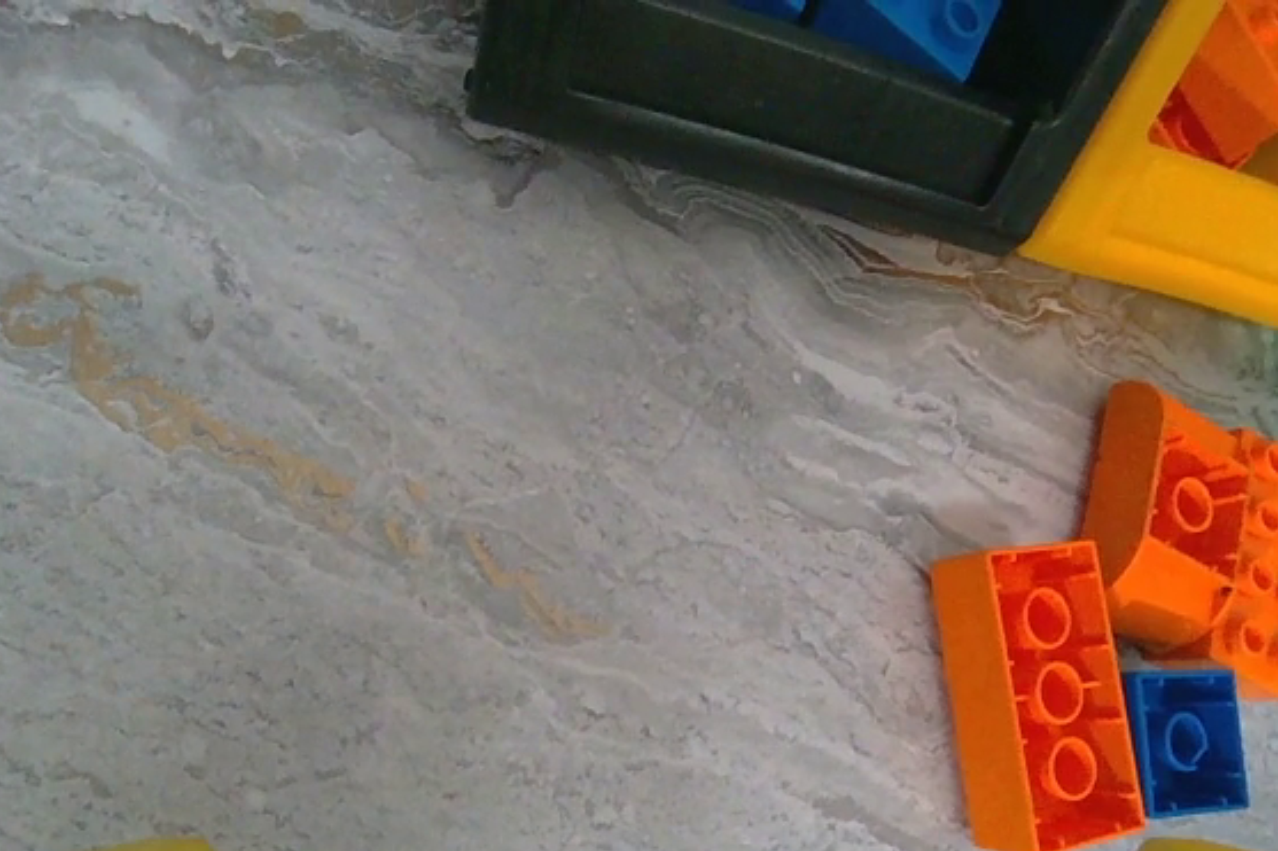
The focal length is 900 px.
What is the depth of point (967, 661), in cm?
19.4
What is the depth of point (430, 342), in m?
0.173
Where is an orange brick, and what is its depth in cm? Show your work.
Location: (1049, 774)
Endpoints: (1008, 550), (1063, 850)
Apparent size = √((1063 − 1008)² + (850 − 550)²) = 305 px
True size ≈ 6.3 cm
Distance = focal length × true size ÷ apparent size = 900 × 6.3 ÷ 305 = 18.6 cm
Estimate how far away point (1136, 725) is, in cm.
19.5
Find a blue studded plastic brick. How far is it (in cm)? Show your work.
Location: (1182, 709)
Endpoints: (1178, 671), (1194, 812)
Apparent size = √((1194 − 1178)² + (812 − 671)²) = 142 px
True size ≈ 3.1 cm
Distance = focal length × true size ÷ apparent size = 900 × 3.1 ÷ 142 = 19.6 cm
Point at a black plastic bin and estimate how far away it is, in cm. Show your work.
Location: (712, 90)
Endpoints: (501, 126), (1093, 126)
Apparent size = 1093 − 501 = 592 px
True size ≈ 11.6 cm
Distance = focal length × true size ÷ apparent size = 900 × 11.6 ÷ 592 = 17.6 cm
